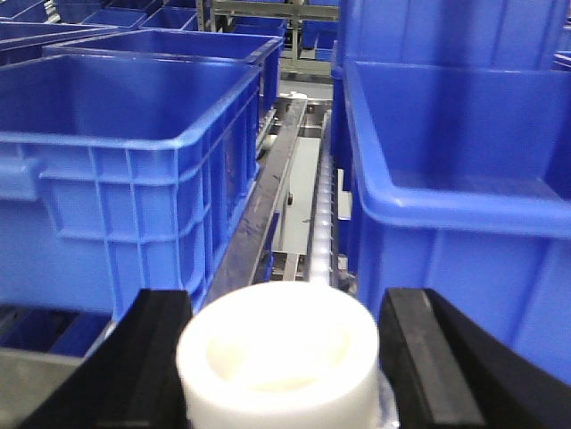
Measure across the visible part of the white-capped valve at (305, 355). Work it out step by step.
Physical size ≈ 3.9 cm
Opposite edges: (176, 355), (377, 355)
Size in the image = 377 - 176 = 201 px
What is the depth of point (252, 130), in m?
0.63
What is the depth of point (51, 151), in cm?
31.2
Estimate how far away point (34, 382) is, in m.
0.33
